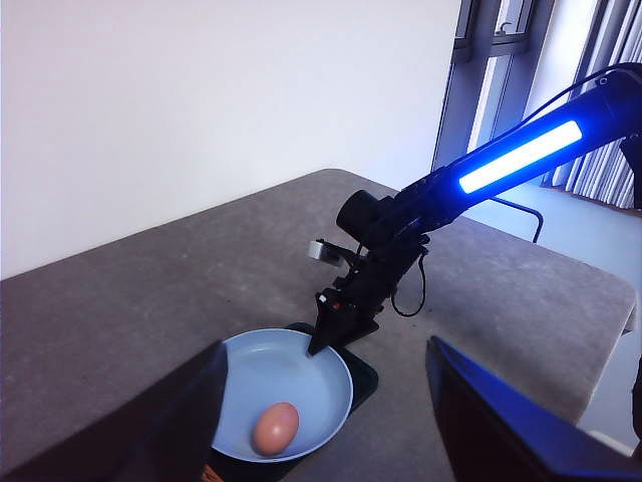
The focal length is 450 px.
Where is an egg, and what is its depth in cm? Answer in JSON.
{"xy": [275, 429], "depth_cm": 50.3}
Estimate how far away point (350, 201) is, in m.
0.59
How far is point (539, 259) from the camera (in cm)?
94.8
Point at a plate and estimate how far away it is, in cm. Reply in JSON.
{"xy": [291, 372], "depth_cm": 61.4}
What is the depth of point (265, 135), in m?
1.06
